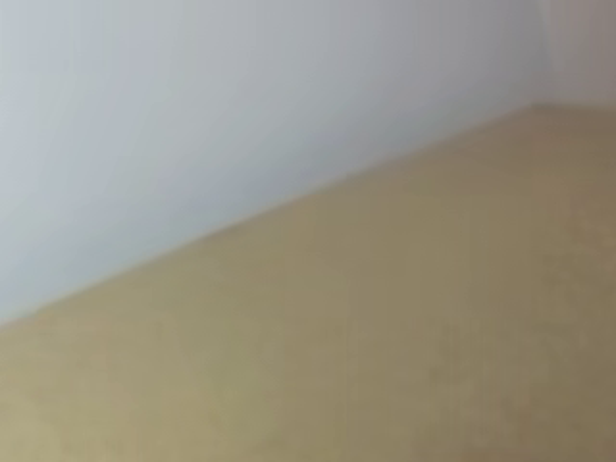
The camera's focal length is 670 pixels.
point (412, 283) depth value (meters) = 0.420
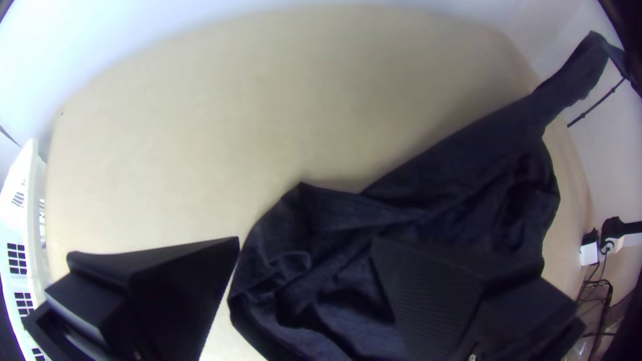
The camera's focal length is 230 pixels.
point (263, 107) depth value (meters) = 0.223
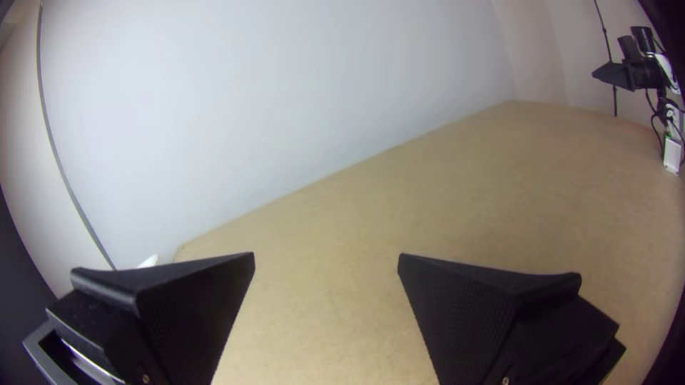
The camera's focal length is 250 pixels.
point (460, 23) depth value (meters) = 0.672
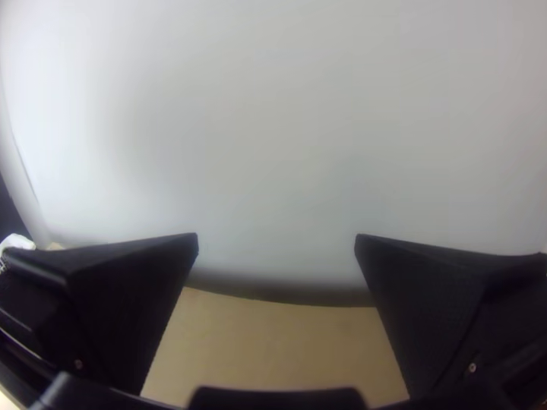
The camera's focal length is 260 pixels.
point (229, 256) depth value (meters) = 0.602
